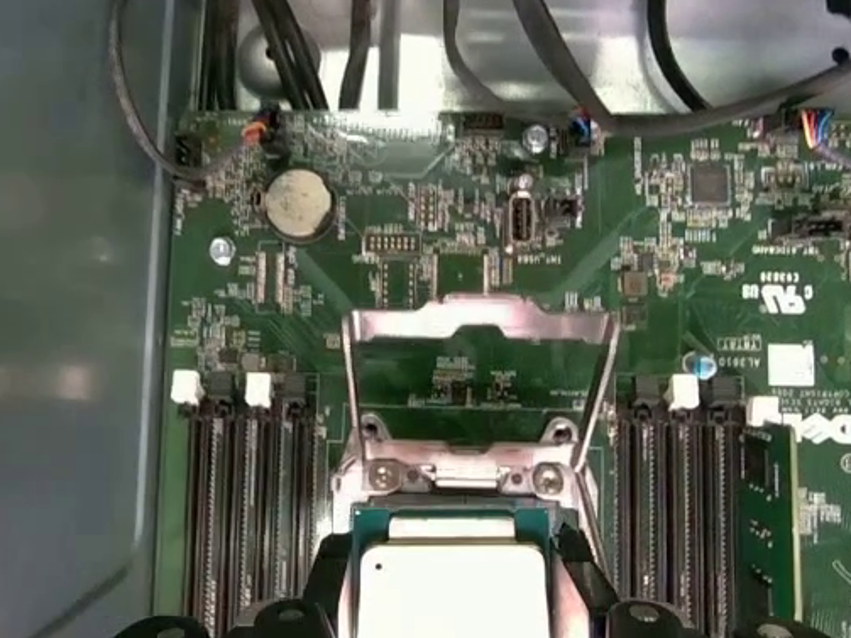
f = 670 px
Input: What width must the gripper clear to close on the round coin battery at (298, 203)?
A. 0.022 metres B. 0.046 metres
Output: A. 0.022 metres
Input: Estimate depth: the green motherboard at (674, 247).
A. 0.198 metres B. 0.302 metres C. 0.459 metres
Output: A. 0.198 metres
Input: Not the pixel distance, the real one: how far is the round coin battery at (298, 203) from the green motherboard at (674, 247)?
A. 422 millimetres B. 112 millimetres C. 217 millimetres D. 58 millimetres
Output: B. 112 millimetres
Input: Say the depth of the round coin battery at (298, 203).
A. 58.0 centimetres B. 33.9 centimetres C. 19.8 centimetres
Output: C. 19.8 centimetres
